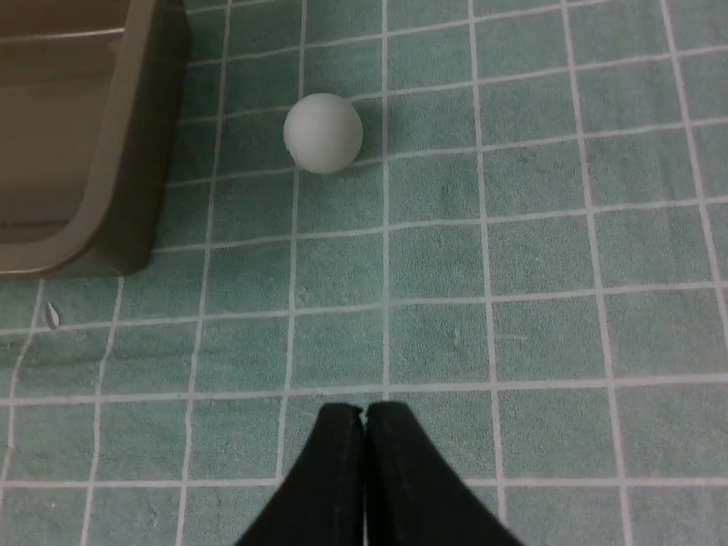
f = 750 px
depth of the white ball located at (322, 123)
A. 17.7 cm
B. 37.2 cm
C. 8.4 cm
B
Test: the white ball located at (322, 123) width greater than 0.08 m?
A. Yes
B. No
B
